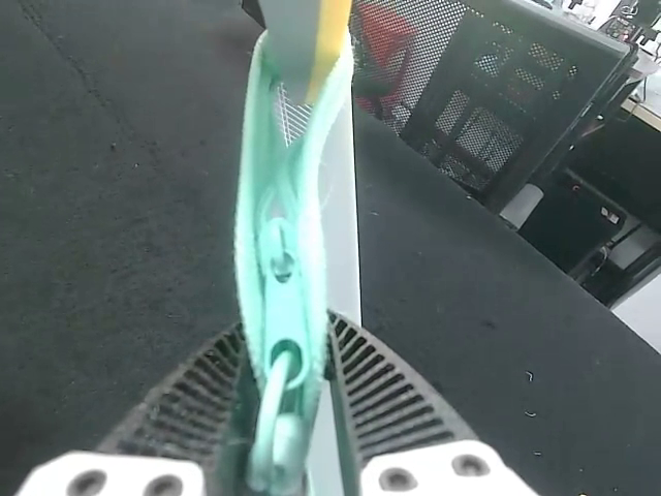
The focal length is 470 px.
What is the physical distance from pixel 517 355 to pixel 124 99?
0.388m

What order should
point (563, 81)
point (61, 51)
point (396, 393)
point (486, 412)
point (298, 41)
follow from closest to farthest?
point (396, 393), point (298, 41), point (486, 412), point (61, 51), point (563, 81)

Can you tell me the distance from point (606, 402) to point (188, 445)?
14.63 inches

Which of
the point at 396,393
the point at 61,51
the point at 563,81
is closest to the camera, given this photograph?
the point at 396,393

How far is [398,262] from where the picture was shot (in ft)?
1.252

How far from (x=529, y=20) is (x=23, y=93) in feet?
1.810

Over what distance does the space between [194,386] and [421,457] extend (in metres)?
0.046

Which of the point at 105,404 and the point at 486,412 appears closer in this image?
the point at 105,404

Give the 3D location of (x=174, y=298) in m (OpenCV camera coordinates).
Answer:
(-0.095, 0.035, 0.292)

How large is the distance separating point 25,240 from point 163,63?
254 mm

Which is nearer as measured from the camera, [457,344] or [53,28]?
[457,344]

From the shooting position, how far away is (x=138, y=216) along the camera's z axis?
0.326 meters

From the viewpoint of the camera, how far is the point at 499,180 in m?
0.697

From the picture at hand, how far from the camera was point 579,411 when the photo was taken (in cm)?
34.0

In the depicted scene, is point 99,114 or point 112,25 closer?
point 99,114

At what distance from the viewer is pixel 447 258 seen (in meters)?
0.406

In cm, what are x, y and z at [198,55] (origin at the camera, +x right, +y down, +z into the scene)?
(-13.5, -19.9, 49.8)

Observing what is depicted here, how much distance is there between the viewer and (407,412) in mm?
89

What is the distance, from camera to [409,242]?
404 mm

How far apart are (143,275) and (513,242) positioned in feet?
1.111

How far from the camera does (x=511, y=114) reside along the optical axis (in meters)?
0.644

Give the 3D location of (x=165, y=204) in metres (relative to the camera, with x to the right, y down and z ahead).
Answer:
(-0.117, -0.028, 0.342)

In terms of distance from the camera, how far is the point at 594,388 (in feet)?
1.183
